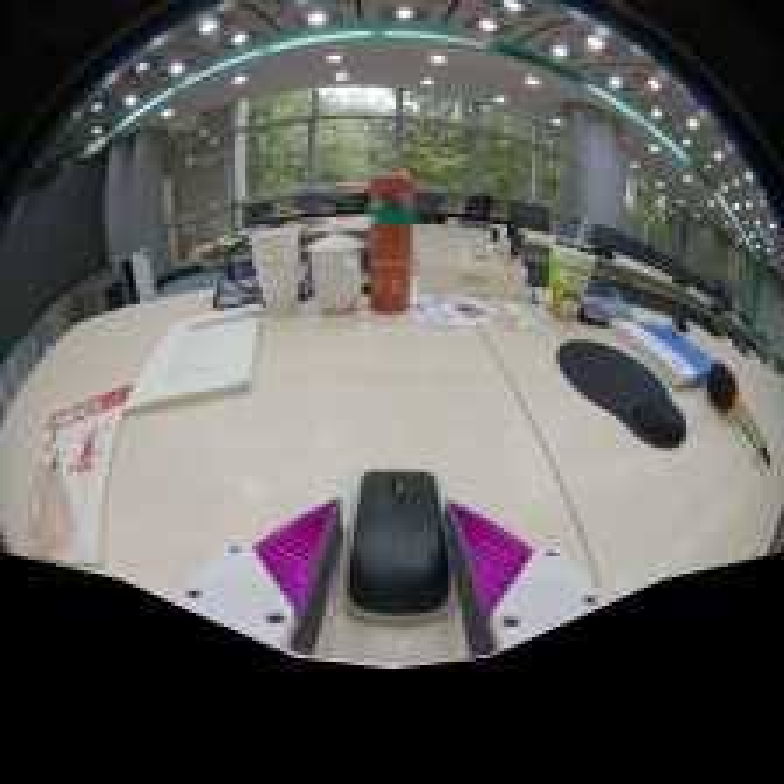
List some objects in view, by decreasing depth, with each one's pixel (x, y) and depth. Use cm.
beige box: [449, 264], 55.6 cm
colorful sticker sheet: [428, 309], 49.3 cm
white paper cup: [568, 271], 41.4 cm
white lidded mug: [334, 257], 40.5 cm
white lidded mug: [274, 250], 39.1 cm
red bottle: [393, 190], 36.4 cm
white notepad: [204, 355], 34.8 cm
black mouse pad: [617, 383], 33.2 cm

